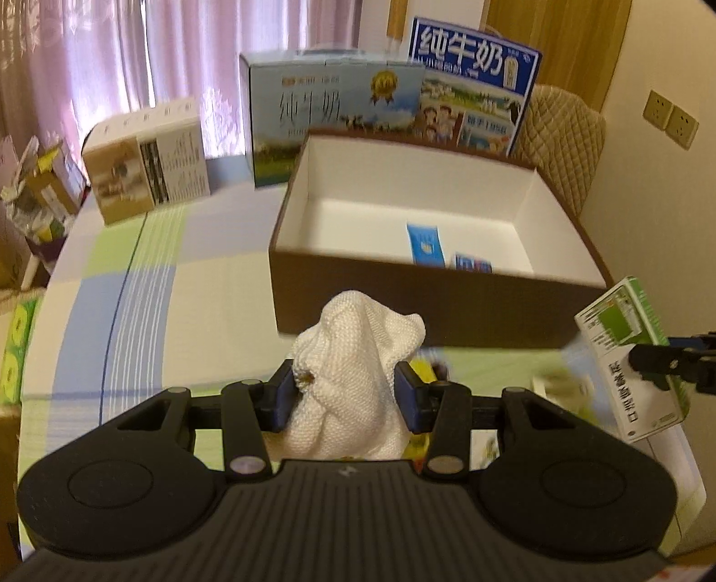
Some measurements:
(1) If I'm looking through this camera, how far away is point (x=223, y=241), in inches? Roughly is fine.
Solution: About 16 in from the camera.
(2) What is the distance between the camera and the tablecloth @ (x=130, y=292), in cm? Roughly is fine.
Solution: I'd estimate 34 cm.
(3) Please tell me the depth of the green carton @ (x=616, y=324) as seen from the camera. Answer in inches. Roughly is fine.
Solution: The depth is 8 in.
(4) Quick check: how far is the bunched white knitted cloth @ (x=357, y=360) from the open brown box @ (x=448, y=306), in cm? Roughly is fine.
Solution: Looks like 18 cm.
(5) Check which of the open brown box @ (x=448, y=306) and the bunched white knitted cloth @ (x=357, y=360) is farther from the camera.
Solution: The open brown box, by depth.
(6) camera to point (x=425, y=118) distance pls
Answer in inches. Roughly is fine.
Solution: Point (x=425, y=118) sits about 22 in away.
